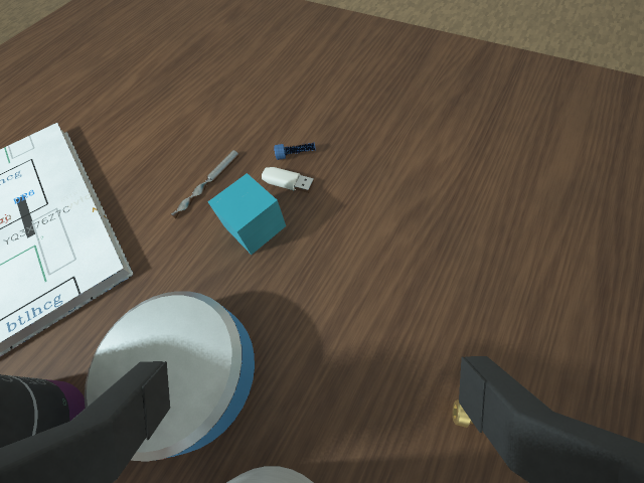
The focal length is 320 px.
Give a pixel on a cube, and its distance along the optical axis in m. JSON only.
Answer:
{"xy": [249, 212], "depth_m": 0.211}

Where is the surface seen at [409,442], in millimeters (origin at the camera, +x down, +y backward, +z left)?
(109, -173, -47)

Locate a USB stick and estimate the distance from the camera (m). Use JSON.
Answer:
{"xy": [287, 179], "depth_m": 0.253}

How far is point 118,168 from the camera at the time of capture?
0.286 meters

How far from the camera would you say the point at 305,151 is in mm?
272

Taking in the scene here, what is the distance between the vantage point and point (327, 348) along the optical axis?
0.199 metres

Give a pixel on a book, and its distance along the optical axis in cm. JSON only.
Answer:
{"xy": [50, 236], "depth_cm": 24.0}

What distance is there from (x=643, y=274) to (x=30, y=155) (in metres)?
0.485

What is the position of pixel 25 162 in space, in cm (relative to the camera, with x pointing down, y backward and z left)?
(-7.0, -28.1, 26.1)

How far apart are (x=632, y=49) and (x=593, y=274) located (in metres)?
2.244

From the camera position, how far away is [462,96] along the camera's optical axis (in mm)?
296

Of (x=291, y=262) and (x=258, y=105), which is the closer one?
(x=291, y=262)

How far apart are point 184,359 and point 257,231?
0.299 ft

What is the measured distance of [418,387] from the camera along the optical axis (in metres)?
0.185

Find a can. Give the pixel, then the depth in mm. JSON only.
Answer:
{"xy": [194, 367], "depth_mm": 166}

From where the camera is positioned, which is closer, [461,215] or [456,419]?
[456,419]

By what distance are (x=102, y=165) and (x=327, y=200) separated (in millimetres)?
211

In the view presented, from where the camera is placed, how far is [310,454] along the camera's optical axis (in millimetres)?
174

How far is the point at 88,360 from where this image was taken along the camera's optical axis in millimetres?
207

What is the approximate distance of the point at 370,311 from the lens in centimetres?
20.8

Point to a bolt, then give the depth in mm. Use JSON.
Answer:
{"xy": [284, 152], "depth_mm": 267}

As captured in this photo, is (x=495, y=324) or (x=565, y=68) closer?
(x=495, y=324)
